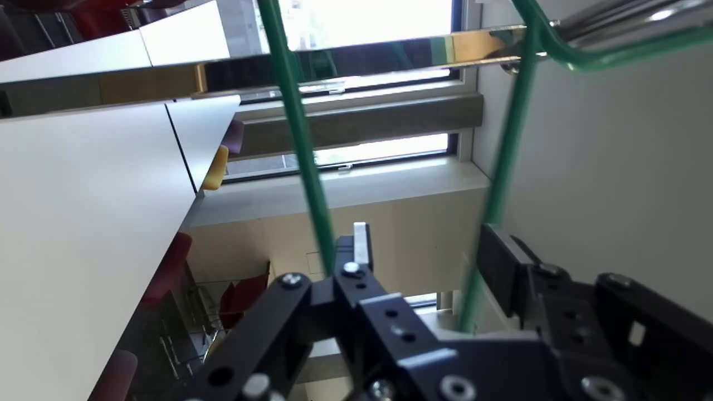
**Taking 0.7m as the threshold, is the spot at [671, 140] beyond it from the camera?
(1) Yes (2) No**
1

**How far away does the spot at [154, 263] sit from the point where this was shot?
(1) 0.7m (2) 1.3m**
2

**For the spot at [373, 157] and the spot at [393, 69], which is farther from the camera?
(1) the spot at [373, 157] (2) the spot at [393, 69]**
1

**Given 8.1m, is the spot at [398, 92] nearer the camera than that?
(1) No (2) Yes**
2

